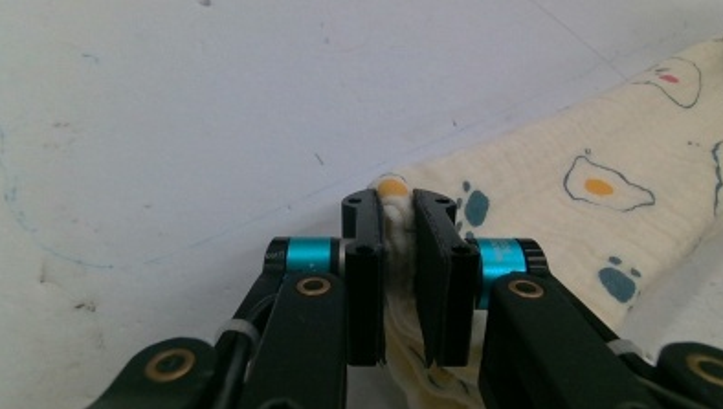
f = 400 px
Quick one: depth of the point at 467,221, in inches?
Around 4.8 in.
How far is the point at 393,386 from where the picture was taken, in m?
Around 0.095 m.
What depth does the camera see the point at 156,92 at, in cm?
Around 14.8 cm.
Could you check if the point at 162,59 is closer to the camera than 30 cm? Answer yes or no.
Yes.
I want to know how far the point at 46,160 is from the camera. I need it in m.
Around 0.122 m.
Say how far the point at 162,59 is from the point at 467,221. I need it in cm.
Around 13.4 cm.
